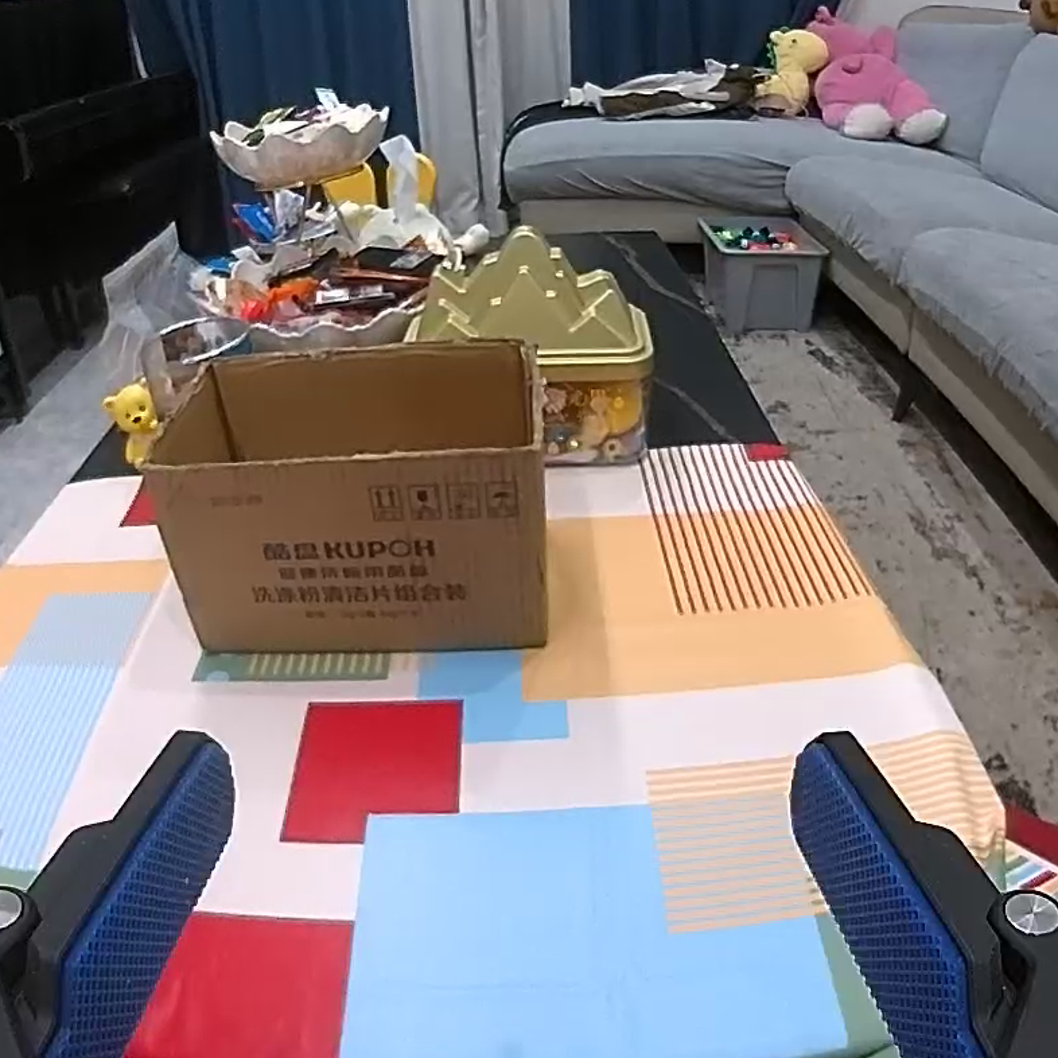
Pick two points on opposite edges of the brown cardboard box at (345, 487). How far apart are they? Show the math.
Physical size ≈ 20.6 cm
Opposite edges: (341, 351), (350, 649)
Size in the image = √((350 − 341)² + (649 − 351)²) = 298 px
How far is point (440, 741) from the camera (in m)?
0.47
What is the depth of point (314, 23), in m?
2.43
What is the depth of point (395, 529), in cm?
46.8
